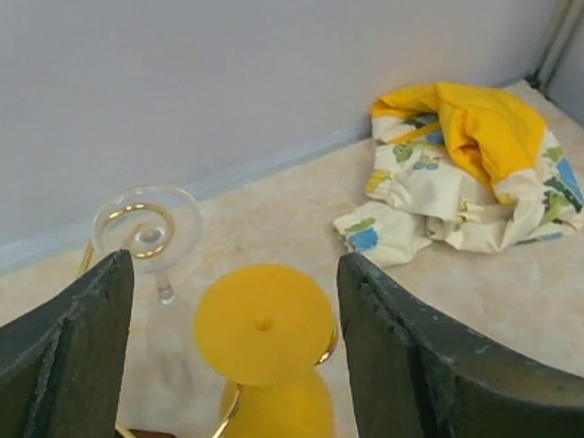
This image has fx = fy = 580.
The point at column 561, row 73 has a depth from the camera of 87 cm.
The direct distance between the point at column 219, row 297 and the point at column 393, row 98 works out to 50 cm.
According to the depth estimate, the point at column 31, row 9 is 46 cm from the camera.
